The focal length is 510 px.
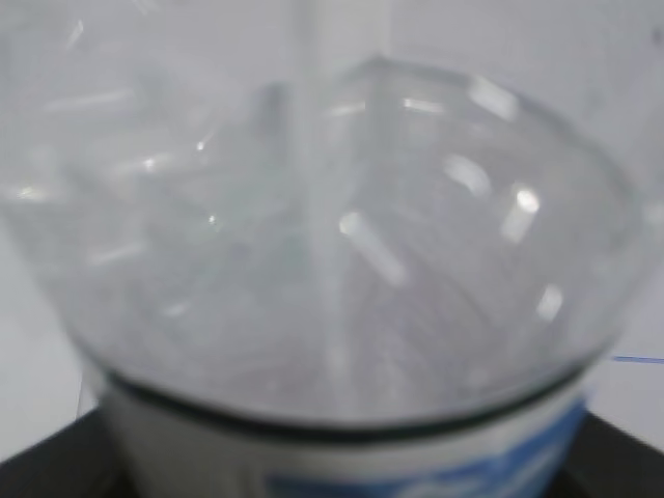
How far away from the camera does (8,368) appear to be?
0.407m

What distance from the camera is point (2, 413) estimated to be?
0.402m

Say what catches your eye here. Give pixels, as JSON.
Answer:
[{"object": "blurred bottle", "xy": [332, 239]}]
